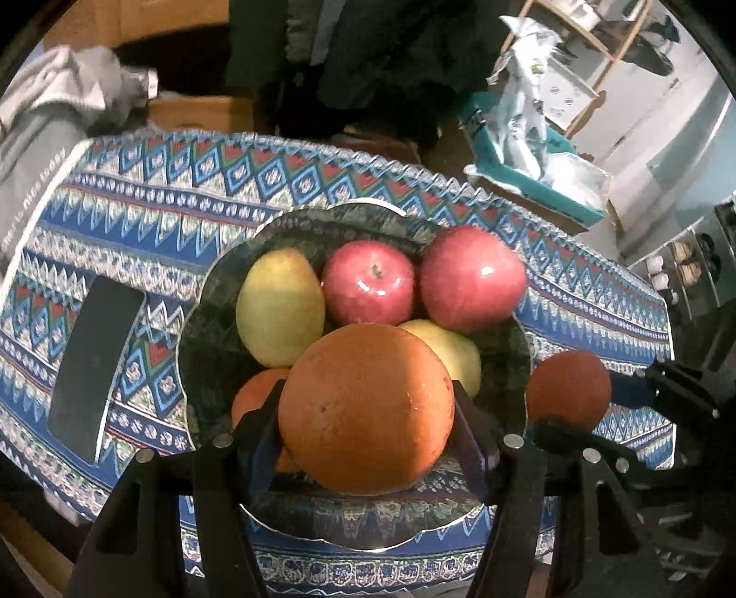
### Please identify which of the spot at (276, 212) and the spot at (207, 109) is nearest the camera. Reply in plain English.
The spot at (276, 212) is nearer the lens.

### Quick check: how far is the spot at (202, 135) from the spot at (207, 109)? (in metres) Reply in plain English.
Best guess: 0.445m.

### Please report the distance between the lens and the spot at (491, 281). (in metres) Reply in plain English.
Its depth is about 0.157m.

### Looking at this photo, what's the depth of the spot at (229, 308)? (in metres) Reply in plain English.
That's 0.182m.

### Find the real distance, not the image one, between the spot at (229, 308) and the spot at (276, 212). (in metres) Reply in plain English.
0.111m or so.

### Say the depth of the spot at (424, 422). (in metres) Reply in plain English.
Estimated at 0.078m.

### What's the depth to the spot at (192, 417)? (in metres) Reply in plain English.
It's roughly 0.136m from the lens.

